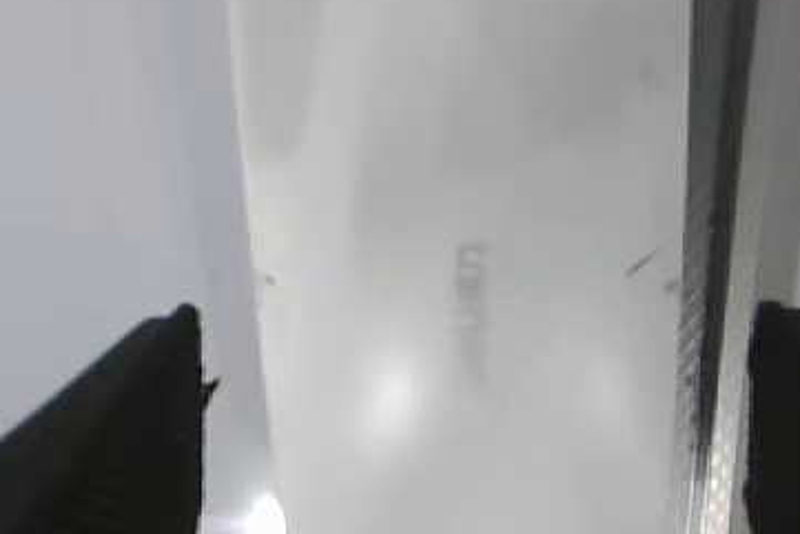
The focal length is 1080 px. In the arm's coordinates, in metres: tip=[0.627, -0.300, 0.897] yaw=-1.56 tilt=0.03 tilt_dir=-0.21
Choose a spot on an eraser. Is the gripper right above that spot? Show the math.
Eraser: at (459, 220)
Spot straight below the gripper: (467, 256)
Error right in the image ≈ -0.001 m
Error up in the image ≈ 0.006 m
Image right, in the arm's axes = (cos(yaw), sin(yaw)) = (cos(-1.56), sin(-1.56)) = (0.011, -1.000)
Image up, in the arm's axes = (-sin(yaw), cos(yaw)) = (1.000, 0.011)
Move = error right × image right + error up × image up = -0.001 × (0.011, -1.000) + 0.006 × (1.000, 0.011) = (0.006, 0.001) m
Target = tip + move = (0.627, -0.300) + (0.006, 0.001) = (0.633, -0.299) m
Distance to move = √(0.006² + 0.001²) = 0.006 m
Lined up (within 0.02 m)? 0.006 < 0.02, so yes
